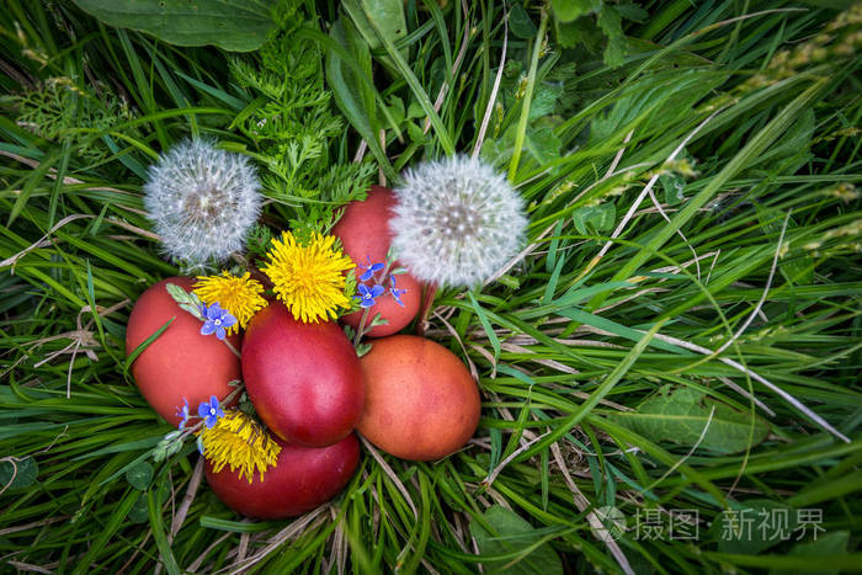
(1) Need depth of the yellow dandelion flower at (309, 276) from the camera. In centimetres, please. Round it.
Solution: 18 cm
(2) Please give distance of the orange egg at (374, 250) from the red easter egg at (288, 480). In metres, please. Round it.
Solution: 0.09 m
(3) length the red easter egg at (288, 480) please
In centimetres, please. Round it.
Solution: 6 cm
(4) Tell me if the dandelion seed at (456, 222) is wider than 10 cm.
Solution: No
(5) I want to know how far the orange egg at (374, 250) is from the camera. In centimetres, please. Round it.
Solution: 21 cm
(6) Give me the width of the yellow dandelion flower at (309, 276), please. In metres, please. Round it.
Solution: 0.03 m
